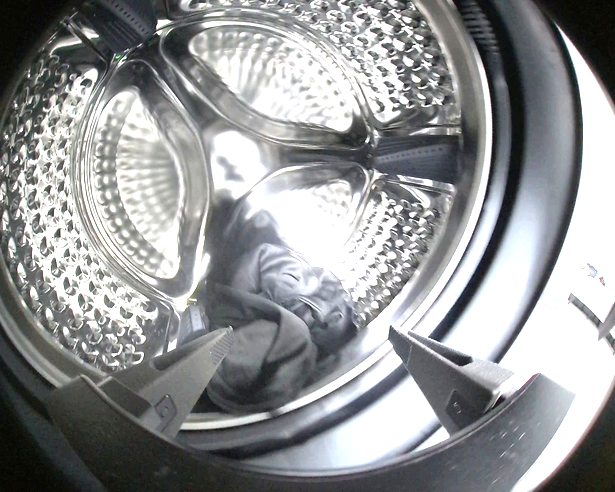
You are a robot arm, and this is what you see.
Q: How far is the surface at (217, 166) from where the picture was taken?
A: The depth of the surface at (217, 166) is 0.18 m.
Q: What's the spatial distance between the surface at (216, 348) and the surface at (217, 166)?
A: A straight line from the surface at (216, 348) to the surface at (217, 166) would be 0.19 m long.
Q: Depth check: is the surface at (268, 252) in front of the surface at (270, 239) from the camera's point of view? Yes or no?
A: Yes.
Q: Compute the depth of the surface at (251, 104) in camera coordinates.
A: Looking through the camera, the surface at (251, 104) is about 0.16 m away.
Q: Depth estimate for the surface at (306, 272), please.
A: In camera coordinates, the surface at (306, 272) has a depth of 0.24 m.
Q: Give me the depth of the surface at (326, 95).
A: The depth at the surface at (326, 95) is 0.22 m.
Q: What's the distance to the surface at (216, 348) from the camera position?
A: The surface at (216, 348) has a depth from the camera of 0.08 m.
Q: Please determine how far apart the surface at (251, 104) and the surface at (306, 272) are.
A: A string stretched from the surface at (251, 104) to the surface at (306, 272) would measure 0.24 m.
